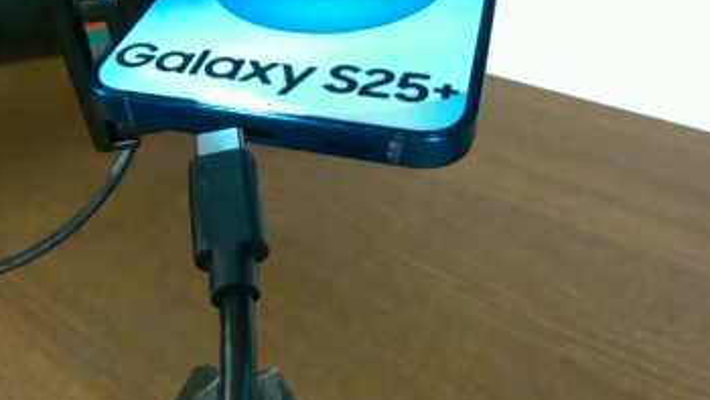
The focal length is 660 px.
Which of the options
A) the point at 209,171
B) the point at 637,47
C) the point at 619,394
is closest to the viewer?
the point at 209,171

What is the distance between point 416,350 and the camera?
1.367ft

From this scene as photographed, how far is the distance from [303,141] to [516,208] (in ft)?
1.33

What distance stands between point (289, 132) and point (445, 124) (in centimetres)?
2.7

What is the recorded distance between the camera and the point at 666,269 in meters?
0.46

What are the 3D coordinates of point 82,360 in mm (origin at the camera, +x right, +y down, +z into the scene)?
(-176, 104, 409)

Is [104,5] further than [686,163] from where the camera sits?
No

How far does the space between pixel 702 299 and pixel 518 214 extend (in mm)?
120

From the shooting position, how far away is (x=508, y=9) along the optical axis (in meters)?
0.58

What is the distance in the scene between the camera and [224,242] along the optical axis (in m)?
0.10

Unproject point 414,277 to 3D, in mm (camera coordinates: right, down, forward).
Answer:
(38, 51, 459)

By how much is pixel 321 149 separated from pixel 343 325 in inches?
12.72

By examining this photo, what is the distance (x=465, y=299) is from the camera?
0.45 meters

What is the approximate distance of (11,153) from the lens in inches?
22.19

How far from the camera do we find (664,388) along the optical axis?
0.40 metres

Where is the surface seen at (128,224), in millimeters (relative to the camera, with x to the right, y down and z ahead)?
(-177, 19, 497)

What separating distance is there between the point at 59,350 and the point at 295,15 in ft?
1.17

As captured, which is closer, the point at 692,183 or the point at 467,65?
the point at 467,65

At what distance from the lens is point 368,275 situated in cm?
45.9

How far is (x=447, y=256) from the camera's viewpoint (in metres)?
0.47

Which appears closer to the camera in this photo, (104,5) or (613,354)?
(104,5)

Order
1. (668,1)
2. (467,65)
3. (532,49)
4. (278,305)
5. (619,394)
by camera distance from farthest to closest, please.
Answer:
(532,49) > (668,1) > (278,305) > (619,394) > (467,65)

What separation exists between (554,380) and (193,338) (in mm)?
217
